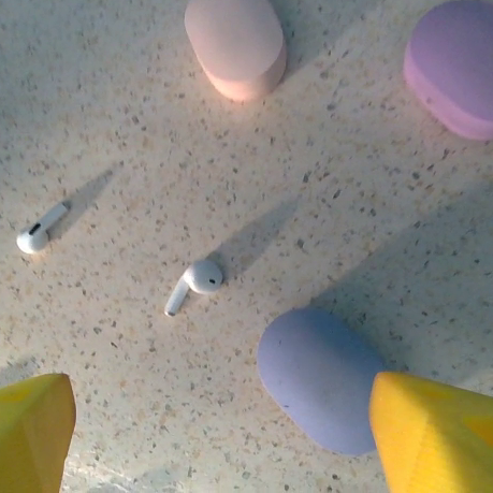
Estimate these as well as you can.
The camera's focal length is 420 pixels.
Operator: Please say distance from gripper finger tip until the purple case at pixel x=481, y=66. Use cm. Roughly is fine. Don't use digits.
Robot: sixteen centimetres
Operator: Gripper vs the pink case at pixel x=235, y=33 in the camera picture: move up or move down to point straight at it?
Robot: up
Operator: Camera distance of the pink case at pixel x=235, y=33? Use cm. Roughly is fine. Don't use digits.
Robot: nineteen centimetres
